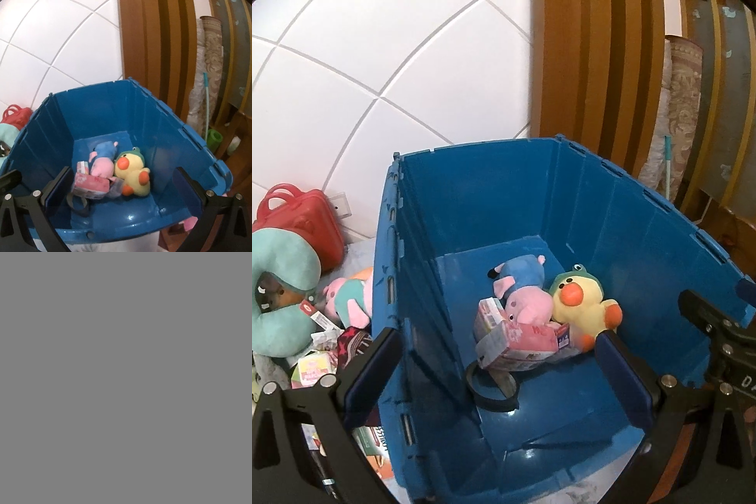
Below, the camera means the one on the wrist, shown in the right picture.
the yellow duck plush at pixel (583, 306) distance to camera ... 42.8 cm.
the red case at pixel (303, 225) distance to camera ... 44.9 cm.
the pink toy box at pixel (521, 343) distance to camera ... 33.8 cm.
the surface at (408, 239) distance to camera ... 29.5 cm.
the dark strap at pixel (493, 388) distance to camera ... 38.3 cm.
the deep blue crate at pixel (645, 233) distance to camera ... 34.8 cm.
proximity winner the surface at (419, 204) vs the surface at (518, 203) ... The surface at (419, 204).
